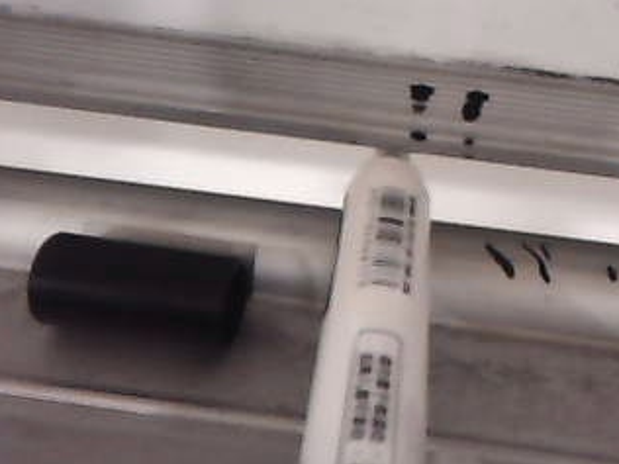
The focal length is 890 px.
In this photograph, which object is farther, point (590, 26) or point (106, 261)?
point (106, 261)

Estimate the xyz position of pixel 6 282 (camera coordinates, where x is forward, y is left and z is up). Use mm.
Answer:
(161, 51, -8)

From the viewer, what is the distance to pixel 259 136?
15.3cm

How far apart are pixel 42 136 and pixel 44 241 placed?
2.0cm

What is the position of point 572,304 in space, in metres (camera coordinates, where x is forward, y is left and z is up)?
(0.147, -0.044, -0.012)

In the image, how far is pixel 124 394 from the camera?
0.465 ft

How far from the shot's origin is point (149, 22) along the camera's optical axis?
14.9 centimetres

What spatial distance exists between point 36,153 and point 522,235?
0.285ft

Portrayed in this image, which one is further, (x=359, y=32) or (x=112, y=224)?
(x=112, y=224)

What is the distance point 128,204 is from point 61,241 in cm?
1.4

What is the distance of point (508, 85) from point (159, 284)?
6.4 centimetres

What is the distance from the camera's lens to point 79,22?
0.15 m

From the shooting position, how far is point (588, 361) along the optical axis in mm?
142

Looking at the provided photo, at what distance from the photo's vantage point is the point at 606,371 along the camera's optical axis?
0.14 metres

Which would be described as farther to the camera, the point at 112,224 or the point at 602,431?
the point at 112,224

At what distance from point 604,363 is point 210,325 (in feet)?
0.21

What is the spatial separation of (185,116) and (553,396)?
0.08 m

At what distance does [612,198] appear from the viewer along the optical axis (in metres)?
0.14

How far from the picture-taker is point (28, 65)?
0.16 m

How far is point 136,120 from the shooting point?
0.16 metres

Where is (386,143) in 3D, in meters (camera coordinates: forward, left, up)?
(0.149, -0.013, 0.015)
